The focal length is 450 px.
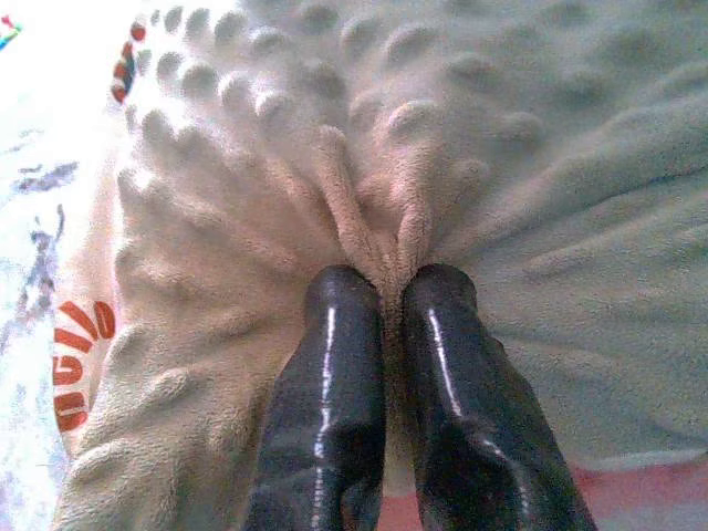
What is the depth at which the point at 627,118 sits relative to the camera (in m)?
0.098

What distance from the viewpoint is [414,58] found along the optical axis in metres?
0.108

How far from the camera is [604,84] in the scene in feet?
0.329

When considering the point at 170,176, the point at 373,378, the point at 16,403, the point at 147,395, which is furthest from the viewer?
the point at 16,403

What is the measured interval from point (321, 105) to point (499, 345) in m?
0.071

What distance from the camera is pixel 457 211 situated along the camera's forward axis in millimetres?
96

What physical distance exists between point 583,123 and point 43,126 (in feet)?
3.863

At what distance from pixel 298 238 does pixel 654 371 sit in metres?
0.078

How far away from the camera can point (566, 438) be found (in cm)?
9.5

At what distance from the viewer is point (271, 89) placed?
0.366 feet

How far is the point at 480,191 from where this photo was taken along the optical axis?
97mm

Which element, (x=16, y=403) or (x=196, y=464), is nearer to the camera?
(x=196, y=464)

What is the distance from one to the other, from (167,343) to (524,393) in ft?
0.236

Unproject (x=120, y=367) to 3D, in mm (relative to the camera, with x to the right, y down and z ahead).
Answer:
(-50, 21, 94)

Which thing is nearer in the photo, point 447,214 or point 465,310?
point 465,310

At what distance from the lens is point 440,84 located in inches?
4.06

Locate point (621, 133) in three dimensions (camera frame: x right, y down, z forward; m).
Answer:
(0.056, -0.029, 0.097)

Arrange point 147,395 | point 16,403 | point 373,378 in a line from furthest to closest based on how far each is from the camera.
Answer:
point 16,403
point 147,395
point 373,378

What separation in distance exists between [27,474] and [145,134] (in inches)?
23.41

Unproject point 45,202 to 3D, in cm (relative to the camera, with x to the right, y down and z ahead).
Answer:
(-57.1, -11.6, 81.1)

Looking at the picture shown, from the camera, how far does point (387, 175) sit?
97 millimetres

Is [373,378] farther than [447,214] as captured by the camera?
No

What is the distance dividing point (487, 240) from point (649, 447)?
0.053 meters
